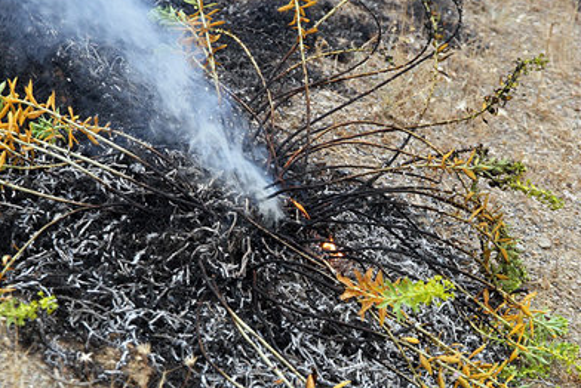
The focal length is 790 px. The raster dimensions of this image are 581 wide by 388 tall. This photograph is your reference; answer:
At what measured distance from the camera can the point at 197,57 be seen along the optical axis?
4.01 metres

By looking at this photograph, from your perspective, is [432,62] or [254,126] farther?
[432,62]

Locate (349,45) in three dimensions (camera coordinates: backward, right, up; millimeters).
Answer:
(-4822, 358, 910)

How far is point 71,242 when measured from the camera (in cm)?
272

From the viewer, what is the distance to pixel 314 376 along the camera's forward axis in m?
2.60

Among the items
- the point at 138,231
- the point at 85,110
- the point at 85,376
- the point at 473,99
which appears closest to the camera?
the point at 85,376

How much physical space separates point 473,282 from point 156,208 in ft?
4.43

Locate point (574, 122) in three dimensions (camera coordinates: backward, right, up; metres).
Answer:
(-4.79, 1.74, 0.44)

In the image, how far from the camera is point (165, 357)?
2.50m

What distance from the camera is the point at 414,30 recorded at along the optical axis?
506cm

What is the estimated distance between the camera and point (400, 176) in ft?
12.8

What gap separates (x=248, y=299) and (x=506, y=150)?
224 cm

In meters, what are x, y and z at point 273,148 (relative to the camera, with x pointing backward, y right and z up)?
(-3.11, -0.07, 0.18)

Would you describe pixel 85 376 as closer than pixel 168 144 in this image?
Yes

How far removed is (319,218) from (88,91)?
1.16 meters

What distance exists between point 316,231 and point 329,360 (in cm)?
60

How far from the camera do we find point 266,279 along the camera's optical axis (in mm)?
2805

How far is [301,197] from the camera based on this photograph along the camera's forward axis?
121 inches

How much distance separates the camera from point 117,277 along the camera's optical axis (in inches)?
105

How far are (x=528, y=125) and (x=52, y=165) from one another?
295cm

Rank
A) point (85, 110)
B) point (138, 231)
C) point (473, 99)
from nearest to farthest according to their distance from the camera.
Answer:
1. point (138, 231)
2. point (85, 110)
3. point (473, 99)

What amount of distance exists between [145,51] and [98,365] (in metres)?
1.76

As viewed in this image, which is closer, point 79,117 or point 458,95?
point 79,117
